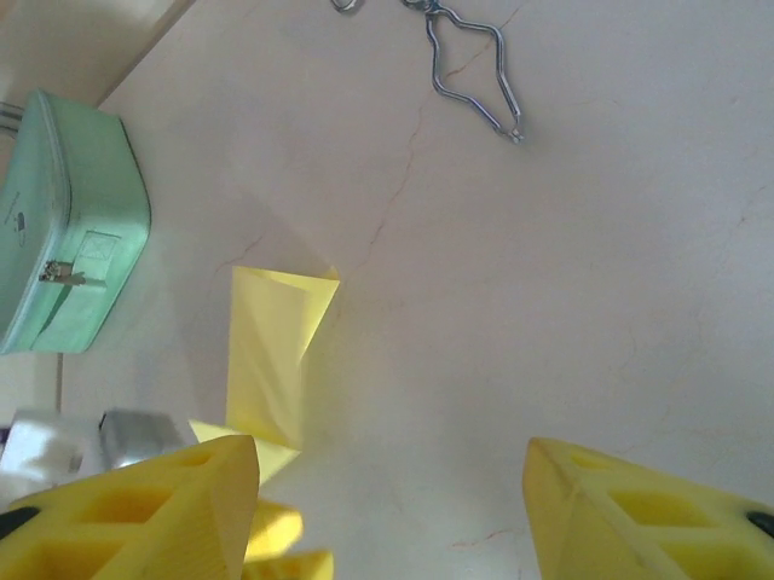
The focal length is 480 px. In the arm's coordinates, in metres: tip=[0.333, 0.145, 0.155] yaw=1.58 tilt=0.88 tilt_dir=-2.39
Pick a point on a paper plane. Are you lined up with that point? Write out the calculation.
Paper plane: at (272, 351)
Spot straight below the gripper: (603, 404)
Error right in the picture ~ -0.220 m
Error up in the picture ~ 0.023 m
Picture right, in the arm's axes = (cos(yaw), sin(yaw)) = (cos(1.58), sin(1.58)) = (-0.009, 1.000)
Picture up, in the arm's axes = (-sin(yaw), cos(yaw)) = (-1.000, -0.009)
Move = error right * picture right + error up * picture up = -0.220 * (-0.009, 1.000) + 0.023 * (-1.000, -0.009) = (-0.021, -0.220) m
Goal = tip + move = (0.333, 0.145) + (-0.021, -0.220) = (0.312, -0.075) m
Distance to move = sqrt((-0.021)**2 + (-0.220)**2) = 0.221 m
Lined up (within 0.02 m)? 0.221 >= 0.02, so no
